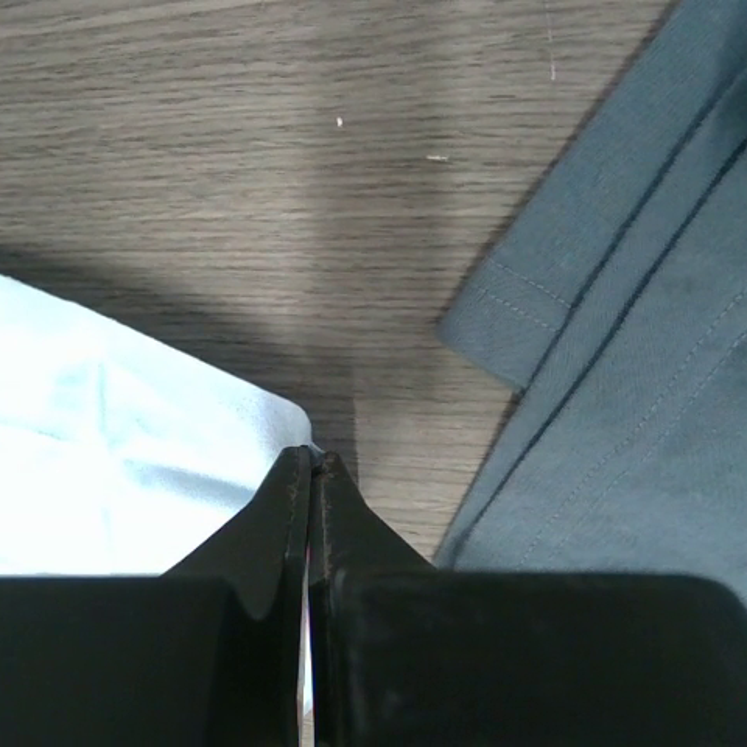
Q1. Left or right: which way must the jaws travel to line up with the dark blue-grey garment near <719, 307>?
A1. Right

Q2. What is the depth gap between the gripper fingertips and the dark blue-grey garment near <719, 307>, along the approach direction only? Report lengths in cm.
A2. 1.4 cm

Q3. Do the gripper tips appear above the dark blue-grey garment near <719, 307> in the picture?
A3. No

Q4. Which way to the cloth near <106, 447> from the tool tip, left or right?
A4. Left

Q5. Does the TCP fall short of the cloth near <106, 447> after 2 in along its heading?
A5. No

